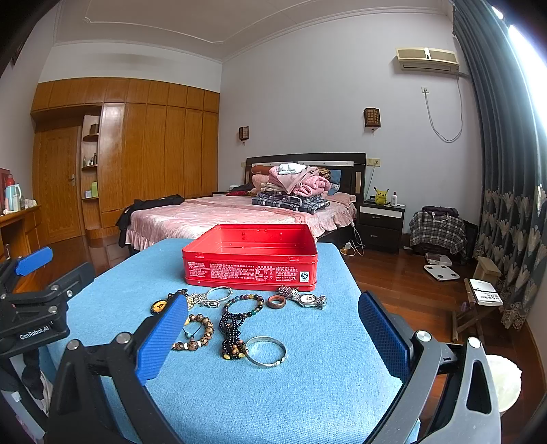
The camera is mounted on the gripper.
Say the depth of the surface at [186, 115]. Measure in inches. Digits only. 122.6
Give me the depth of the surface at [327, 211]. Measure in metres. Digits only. 1.755
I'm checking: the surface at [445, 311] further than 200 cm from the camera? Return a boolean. false
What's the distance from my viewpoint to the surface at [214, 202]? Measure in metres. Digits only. 2.051
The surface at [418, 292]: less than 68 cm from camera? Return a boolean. false
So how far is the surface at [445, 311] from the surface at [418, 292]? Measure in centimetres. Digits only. 28.0
